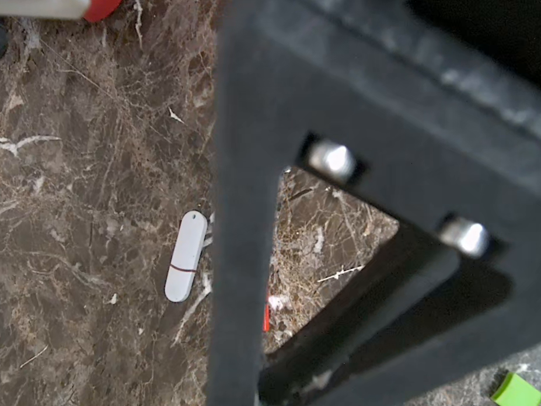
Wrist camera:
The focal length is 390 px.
Say which is more distant from the camera: point column 63, row 76 or point column 322, row 258. Tell me briefly. Answer: Point column 63, row 76 lies farther out.
Point column 249, row 299 is less than 3.7 cm from camera, true? (yes/no) Answer: no
i need the depth for point column 134, row 45
Answer in cm. Tell me briefly. Answer: 32.8 cm, roughly.
So how far away from us is point column 186, row 206 in this picture, in cm? Tell me briefly. Answer: Approximately 28.4 cm.
